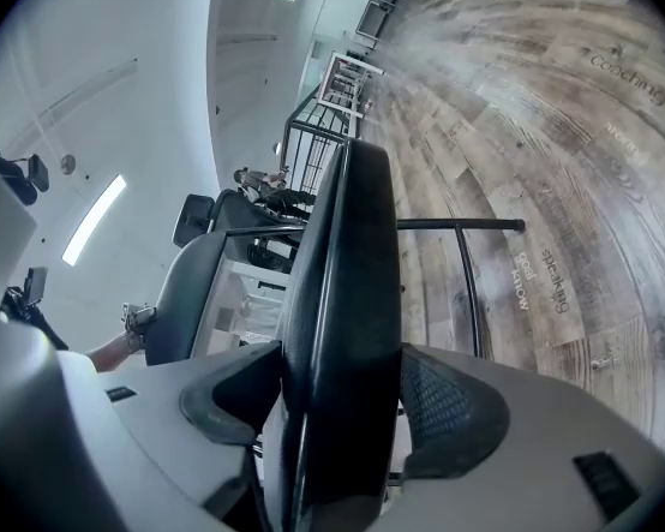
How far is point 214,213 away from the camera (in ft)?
3.07

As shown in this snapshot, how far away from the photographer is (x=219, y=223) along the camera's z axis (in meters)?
0.99

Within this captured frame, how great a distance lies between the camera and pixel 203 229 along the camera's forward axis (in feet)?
2.96

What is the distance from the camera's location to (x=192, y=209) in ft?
2.78

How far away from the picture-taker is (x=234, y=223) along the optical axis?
1074mm

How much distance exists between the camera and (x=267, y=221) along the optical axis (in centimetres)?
119.5

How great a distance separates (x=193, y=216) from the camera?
852 mm
